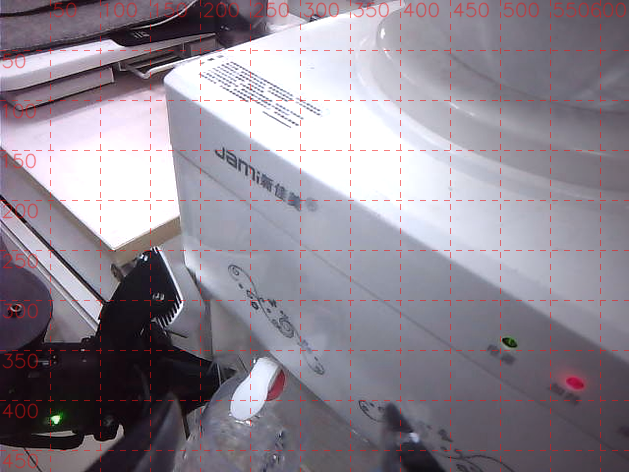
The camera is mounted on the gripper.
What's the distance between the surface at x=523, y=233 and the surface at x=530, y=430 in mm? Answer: 76 mm
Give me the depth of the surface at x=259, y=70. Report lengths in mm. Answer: 242 mm
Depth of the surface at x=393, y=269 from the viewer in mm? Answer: 183 mm
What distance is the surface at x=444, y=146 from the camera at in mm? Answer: 203 mm
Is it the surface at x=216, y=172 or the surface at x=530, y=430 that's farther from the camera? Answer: the surface at x=216, y=172
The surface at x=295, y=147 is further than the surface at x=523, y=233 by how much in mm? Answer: 29 mm
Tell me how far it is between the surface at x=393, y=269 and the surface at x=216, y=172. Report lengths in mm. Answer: 112 mm
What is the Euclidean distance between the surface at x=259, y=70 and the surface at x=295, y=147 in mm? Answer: 69 mm
